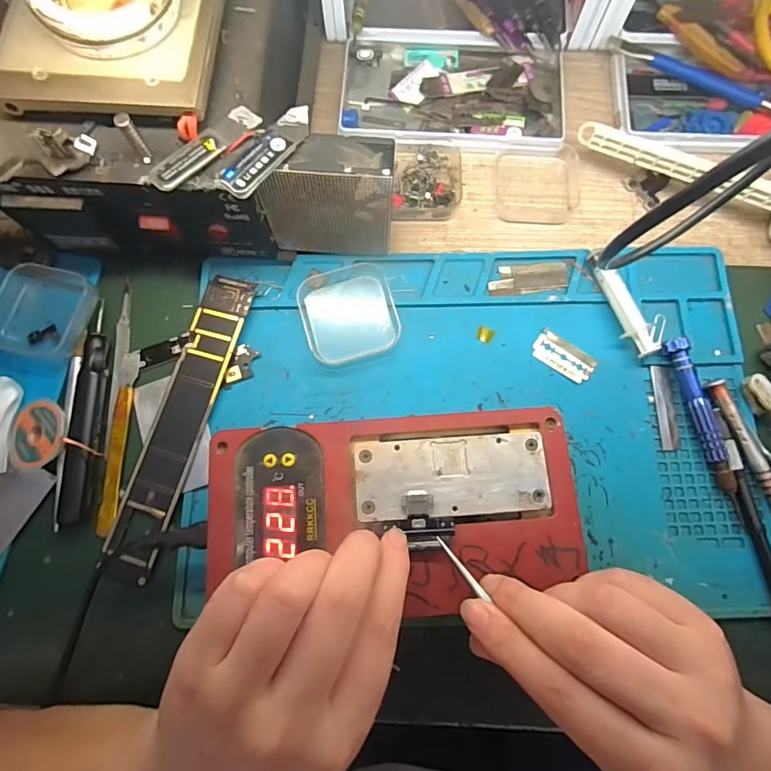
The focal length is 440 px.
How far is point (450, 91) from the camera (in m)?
0.35
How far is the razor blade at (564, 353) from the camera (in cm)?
30.7
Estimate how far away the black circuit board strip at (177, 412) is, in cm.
29.7
